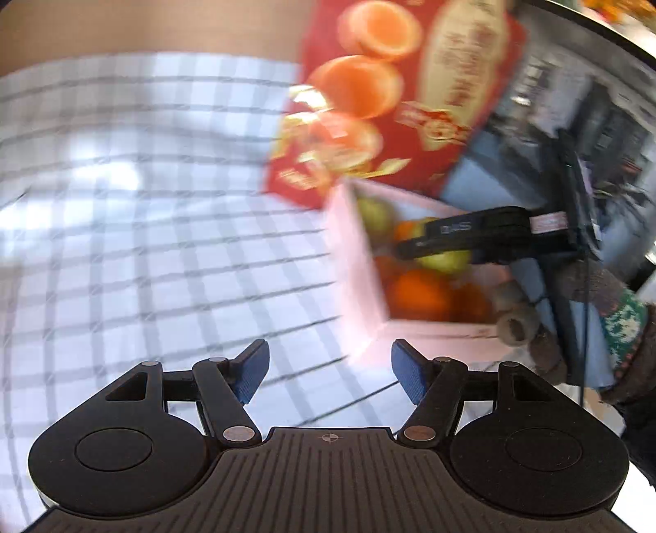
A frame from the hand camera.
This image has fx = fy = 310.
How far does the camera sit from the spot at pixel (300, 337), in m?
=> The estimated depth of the spot at pixel (300, 337) from the camera is 0.250 m.
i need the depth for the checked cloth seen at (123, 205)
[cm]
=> Measured from the camera, the checked cloth seen at (123, 205) is 24.9 cm away.
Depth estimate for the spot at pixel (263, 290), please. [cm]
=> The camera is separated from the spot at pixel (263, 290) by 27.3 cm.
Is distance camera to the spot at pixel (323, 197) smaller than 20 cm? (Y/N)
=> N.
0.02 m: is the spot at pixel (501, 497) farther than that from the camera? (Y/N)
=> Y.
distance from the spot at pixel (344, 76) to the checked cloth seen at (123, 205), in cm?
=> From the spot at pixel (344, 76) to the checked cloth seen at (123, 205) it is 25.7 cm.
